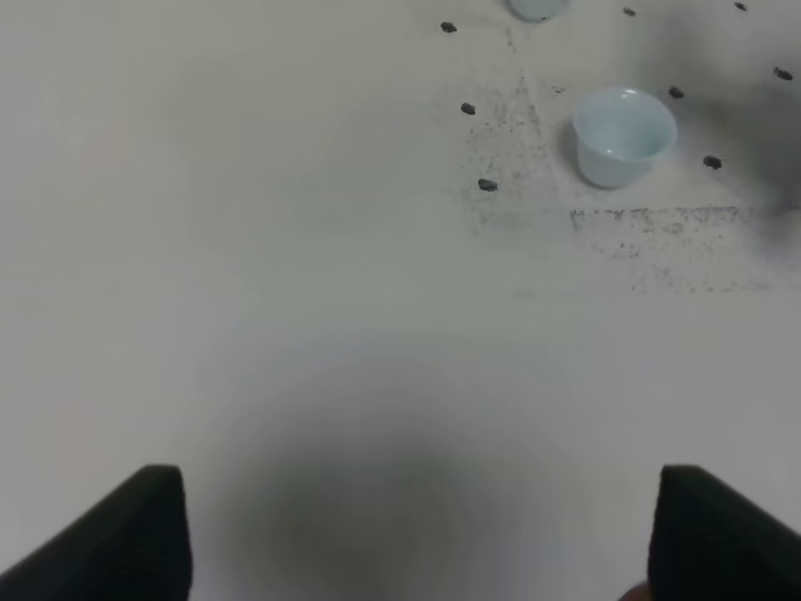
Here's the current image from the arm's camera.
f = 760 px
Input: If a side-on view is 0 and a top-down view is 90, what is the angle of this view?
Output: About 56 deg.
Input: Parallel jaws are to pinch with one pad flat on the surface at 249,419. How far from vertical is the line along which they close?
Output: About 0 deg.
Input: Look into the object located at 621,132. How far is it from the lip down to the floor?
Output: About 1 in.
